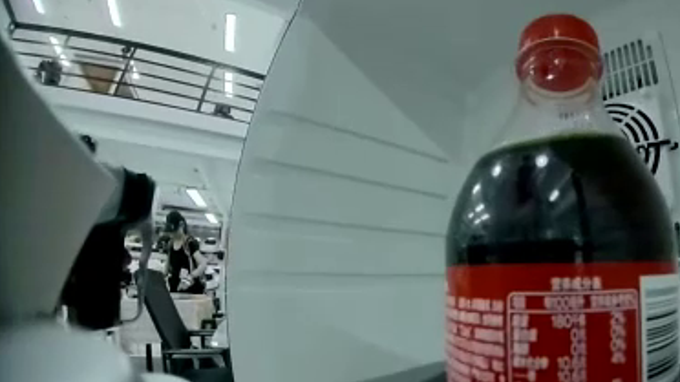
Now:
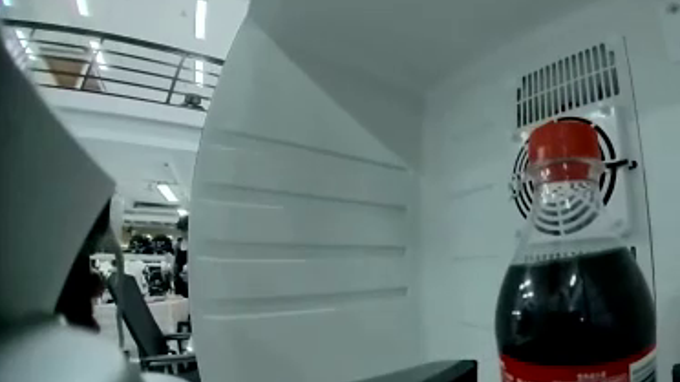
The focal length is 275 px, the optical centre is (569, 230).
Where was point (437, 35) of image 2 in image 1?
[481, 33]
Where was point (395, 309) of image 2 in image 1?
[433, 295]
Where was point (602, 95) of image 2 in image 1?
[641, 85]
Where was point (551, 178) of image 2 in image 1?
moved
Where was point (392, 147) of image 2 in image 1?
[434, 138]
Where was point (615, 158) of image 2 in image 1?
[658, 138]
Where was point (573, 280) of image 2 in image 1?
moved
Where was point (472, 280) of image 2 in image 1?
hidden
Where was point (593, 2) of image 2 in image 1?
[628, 3]
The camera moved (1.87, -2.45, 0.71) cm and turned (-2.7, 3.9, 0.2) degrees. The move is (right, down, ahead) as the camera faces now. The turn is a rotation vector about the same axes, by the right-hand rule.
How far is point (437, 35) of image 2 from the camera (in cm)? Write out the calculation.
Match in image 1: (481, 33)
Lens distortion: too large to triangulate
Estimated depth: about 20.6 cm
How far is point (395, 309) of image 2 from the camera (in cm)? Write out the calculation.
Match in image 1: (433, 295)
Lens distortion: too large to triangulate
Estimated depth: about 24.0 cm
